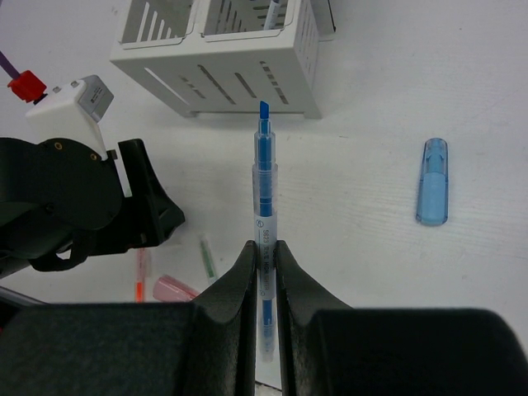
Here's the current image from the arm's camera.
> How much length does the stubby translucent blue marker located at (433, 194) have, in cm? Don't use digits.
Nine centimetres
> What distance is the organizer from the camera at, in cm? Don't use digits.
Twenty-eight centimetres
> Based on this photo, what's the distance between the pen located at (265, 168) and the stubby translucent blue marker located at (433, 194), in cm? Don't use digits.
Twenty-four centimetres
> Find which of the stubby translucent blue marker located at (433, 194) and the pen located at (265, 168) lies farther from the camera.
The stubby translucent blue marker
